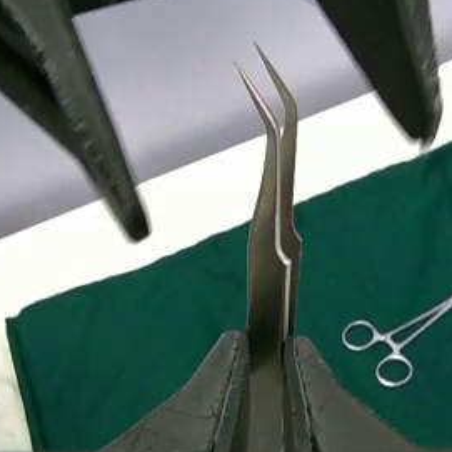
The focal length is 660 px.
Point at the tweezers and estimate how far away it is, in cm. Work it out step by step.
Position in the image: (274, 237)
Edge pixels: (250, 276), (298, 275)
Size in pixels = √((298 - 250)² + (276 - 275)²) = 48 px
True size ≈ 1.0 cm
Distance = focal length · true size / size in pixels = 660 · 1.0 / 48 = 13.8 cm
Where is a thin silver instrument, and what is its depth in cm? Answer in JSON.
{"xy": [396, 359], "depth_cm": 55.4}
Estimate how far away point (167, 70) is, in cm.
69.3
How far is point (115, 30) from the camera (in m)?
0.637
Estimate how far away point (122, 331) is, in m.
0.594
